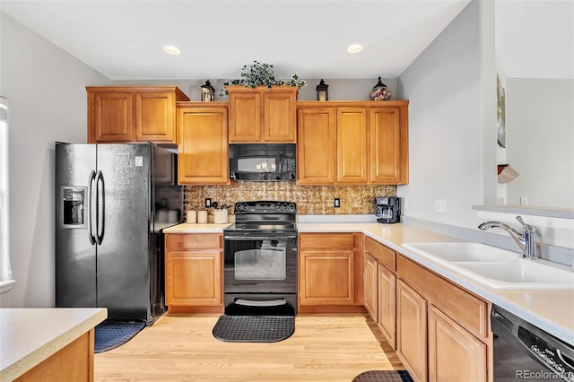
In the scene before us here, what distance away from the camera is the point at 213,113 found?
3.02 metres

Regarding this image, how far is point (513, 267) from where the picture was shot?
1.46 metres

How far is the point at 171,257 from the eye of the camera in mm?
2727

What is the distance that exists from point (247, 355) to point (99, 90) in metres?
3.03

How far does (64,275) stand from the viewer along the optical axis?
2.49 m

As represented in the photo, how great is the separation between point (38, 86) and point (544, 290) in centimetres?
362

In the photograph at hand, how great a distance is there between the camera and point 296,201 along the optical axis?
3316 millimetres

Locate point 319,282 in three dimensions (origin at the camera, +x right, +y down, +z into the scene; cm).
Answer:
(33, 91, 271)

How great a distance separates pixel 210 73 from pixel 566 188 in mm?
3801

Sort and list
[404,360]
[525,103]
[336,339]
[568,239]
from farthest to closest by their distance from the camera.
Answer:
1. [525,103]
2. [336,339]
3. [404,360]
4. [568,239]

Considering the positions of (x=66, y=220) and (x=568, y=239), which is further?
(x=66, y=220)

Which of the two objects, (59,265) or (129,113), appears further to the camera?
(129,113)

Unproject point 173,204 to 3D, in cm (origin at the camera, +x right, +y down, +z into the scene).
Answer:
(-127, 15, 304)

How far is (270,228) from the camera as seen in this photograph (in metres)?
2.86

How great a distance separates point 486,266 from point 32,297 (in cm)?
337

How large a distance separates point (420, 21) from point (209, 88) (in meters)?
2.20

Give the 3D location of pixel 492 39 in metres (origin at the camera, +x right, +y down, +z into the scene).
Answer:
(1.42, -1.05, 1.87)

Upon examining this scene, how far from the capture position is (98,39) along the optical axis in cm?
243

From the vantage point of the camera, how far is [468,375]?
1.15 m

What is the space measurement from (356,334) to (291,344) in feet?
1.98

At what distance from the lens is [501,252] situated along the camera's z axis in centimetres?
163

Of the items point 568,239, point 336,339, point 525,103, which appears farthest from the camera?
point 525,103

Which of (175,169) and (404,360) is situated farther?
(175,169)
